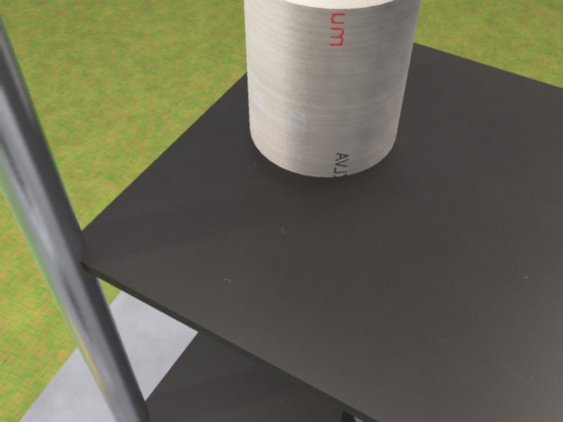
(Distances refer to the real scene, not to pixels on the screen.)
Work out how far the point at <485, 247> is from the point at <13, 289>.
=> approximately 148 centimeters
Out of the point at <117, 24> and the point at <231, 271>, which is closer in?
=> the point at <231, 271>
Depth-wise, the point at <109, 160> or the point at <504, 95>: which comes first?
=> the point at <504, 95>
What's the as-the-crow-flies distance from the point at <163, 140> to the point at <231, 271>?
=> approximately 169 centimeters
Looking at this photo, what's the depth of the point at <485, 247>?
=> approximately 26 centimeters
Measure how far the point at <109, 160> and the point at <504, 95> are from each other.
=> approximately 163 centimeters
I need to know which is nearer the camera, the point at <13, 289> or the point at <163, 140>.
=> the point at <13, 289>
